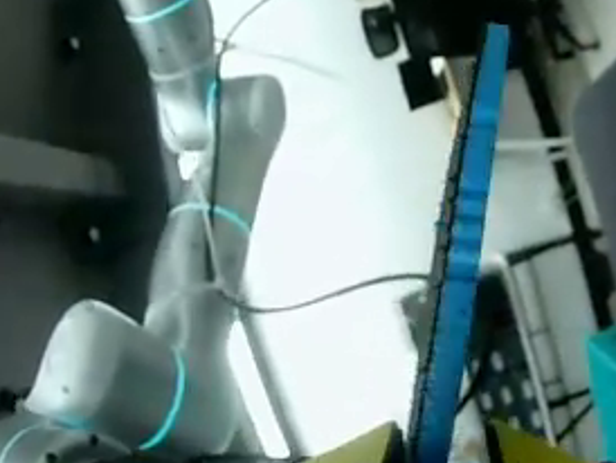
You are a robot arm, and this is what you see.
The point at 527,176 is how far from the camera, in centimeters? Round it.

Approx. 287 cm

farther from camera: the point at 540,423 or the point at 336,407?

The point at 336,407

Find the depth of the point at 300,277. (in centimeters) Round it.

Approx. 325 cm

Out of the point at 493,347 and the point at 367,93, which is closer in?

The point at 493,347

Need depth of the point at 347,5 from the camera. (in centimeters) Round it.

Approx. 320 cm

I need the actual distance from the point at 347,5 to the point at 540,423, not the on-screen one. (in centimeters) Round it.

Approx. 314 cm

What's the 3D distance the point at 367,93 to the point at 336,407, in centimeters? Round it.

Approx. 219 cm

